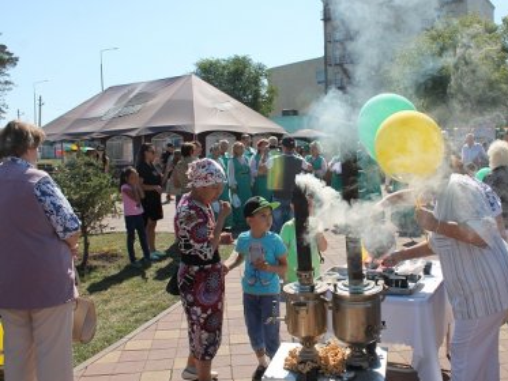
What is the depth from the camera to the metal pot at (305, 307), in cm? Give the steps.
Edge pixels: (297, 281), (297, 338)
Real size across the line of sight ≈ 23.6 cm
Size in the image = 338 − 281 = 57 px
Focal length ≈ 470 px
Distance from the camera = focal length × real size / size in the image = 470 × 23.6 / 57 = 194.6 cm
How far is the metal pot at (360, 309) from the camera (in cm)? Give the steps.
Edge pixels: (365, 281), (365, 345)
Real size across the line of sight ≈ 26.2 cm
Size in the image = 345 − 281 = 64 px
Distance from the camera = focal length × real size / size in the image = 470 × 26.2 / 64 = 192.4 cm
